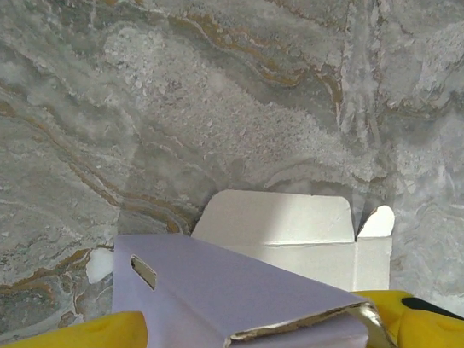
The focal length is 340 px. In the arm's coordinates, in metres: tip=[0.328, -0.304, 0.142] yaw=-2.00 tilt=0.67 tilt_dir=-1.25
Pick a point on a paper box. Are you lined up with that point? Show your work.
Paper box: pixel (301, 234)
Spot straight below the gripper: (271, 330)
Gap right in the image ≈ 0.097 m
Gap up in the image ≈ 0.012 m
Image right, in the arm's axes = (cos(yaw), sin(yaw)) = (cos(-2.00), sin(-2.00)) = (-0.416, -0.909)
Image up, in the arm's axes = (-sin(yaw), cos(yaw)) = (0.909, -0.416)
Move = gap right × image right + gap up × image up = 0.097 × (-0.416, -0.909) + 0.012 × (0.909, -0.416) = (-0.029, -0.093) m
Target = tip + move = (0.328, -0.304) + (-0.029, -0.093) = (0.299, -0.397) m
Length of the move = √((-0.029)² + (-0.093)²) = 0.097 m
Lined up (within 0.02 m)? 0.097 ≥ 0.02, so no
